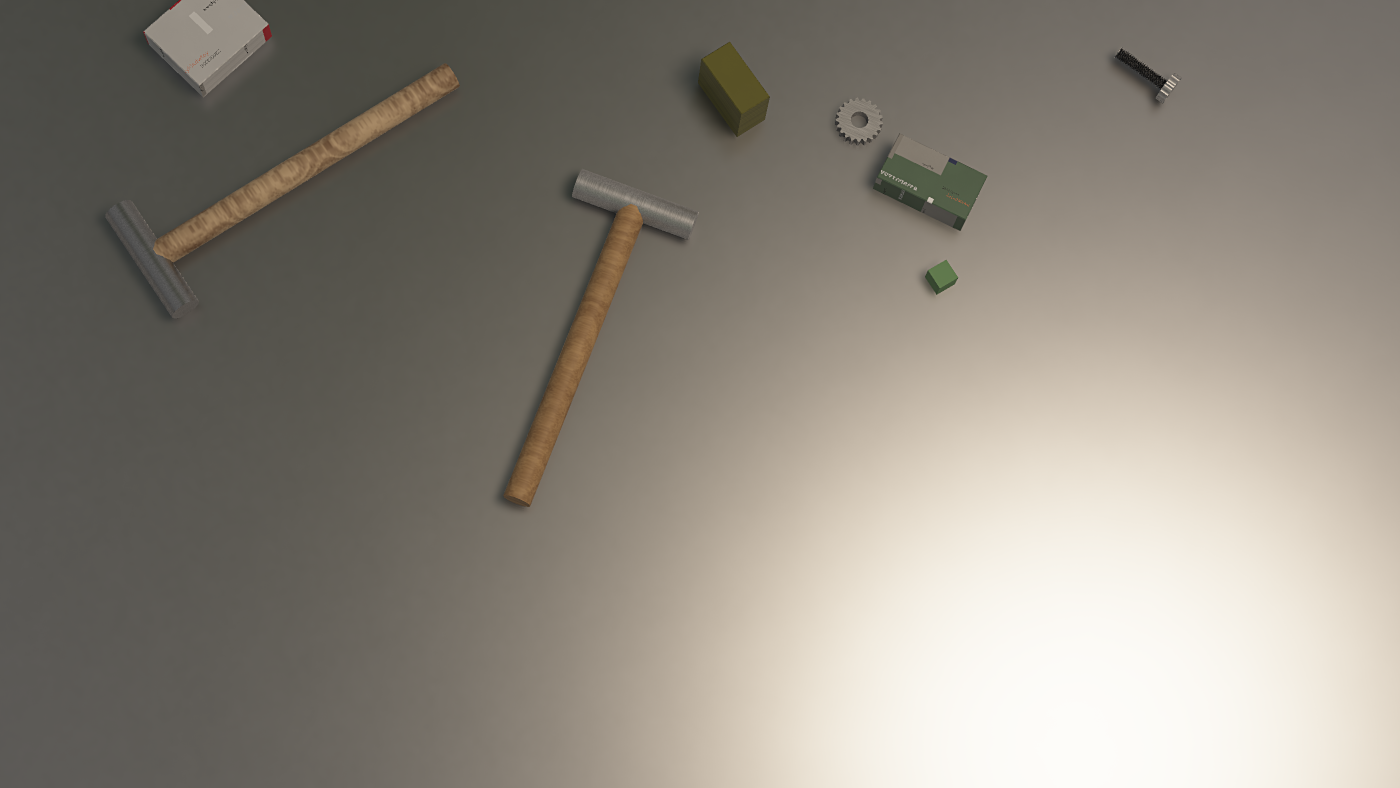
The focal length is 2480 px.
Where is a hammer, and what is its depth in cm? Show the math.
Pixel: (262, 191)
Opposite edges: (139, 267), (445, 63)
Apparent size = √((445 - 139)² + (267 - 63)²) = 368 px
Real size ≈ 32.4 cm
Depth = focal length · real size / apparent size = 2480 · 32.4 / 368 = 218.3 cm
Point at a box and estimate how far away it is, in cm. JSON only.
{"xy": [207, 39], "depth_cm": 220.2}
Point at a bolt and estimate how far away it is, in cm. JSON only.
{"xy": [1150, 75], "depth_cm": 225.5}
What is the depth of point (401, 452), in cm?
214.5
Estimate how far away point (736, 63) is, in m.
2.193
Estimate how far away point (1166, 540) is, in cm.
216.2
